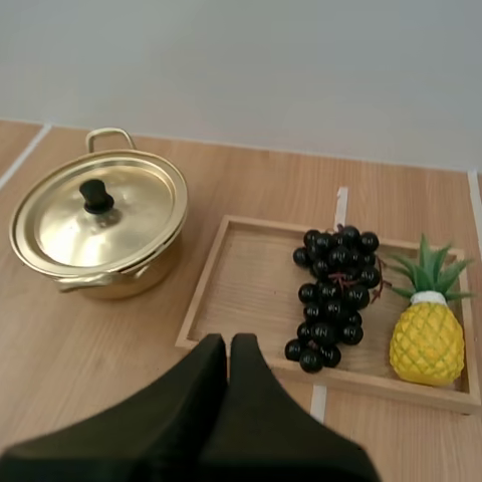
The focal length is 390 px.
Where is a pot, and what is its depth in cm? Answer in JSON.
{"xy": [101, 226], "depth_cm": 36.7}
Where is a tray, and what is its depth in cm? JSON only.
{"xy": [242, 291], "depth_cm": 40.0}
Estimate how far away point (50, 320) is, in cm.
39.3
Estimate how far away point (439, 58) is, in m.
0.403
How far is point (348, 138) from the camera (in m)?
0.505
